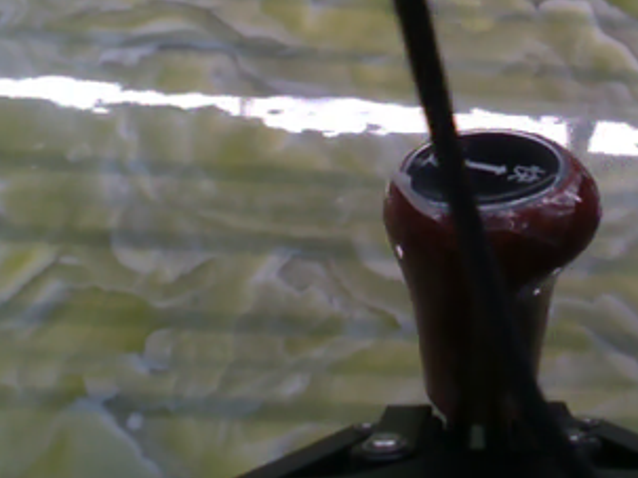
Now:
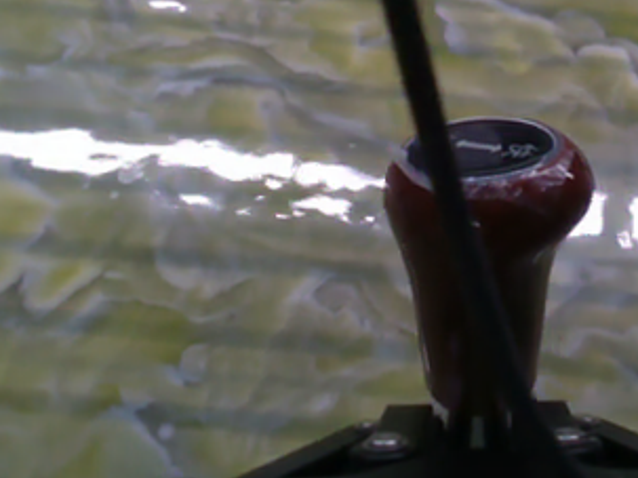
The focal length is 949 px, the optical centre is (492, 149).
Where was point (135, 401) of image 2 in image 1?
[101, 391]
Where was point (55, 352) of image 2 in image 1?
[13, 345]
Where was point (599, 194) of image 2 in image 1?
hidden
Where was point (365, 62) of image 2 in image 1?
[320, 23]
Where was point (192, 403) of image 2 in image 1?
[160, 391]
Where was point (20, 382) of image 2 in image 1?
out of view
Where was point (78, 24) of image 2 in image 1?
out of view
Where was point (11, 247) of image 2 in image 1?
out of view
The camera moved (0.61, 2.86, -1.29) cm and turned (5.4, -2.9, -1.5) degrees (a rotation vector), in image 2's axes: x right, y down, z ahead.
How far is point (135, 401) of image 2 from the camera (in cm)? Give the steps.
Match in image 1: (101, 391)
Lens distortion: small
Without the rotation = (101, 391) rotated by (-5.4, 2.9, 1.5) degrees = (139, 473)
Shift in y = 473 - 401 = 72 px
Pixels from centre = 473 - 149 = 324 px
Depth = (focal length × move down - pixels from centre × move ahead) / shift = (949 × 2.86 - 324 × (-1.29)) / 72 = (2714.14 - (-417.96)) / 72 = 3132.1 / 72 = 43.5 cm
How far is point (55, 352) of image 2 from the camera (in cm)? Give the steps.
Match in image 1: (13, 345)
Lens distortion: small
Without the rotation = (13, 345) rotated by (-5.4, 2.9, 1.5) degrees = (55, 422)
Shift in y = 422 - 352 = 70 px
Pixels from centre = 422 - 149 = 273 px
Depth = (focal length × move down - pixels from centre × move ahead) / shift = (949 × 2.86 - 273 × (-1.29)) / 70 = (2714.14 - (-352.17)) / 70 = 3066.31 / 70 = 43.8 cm
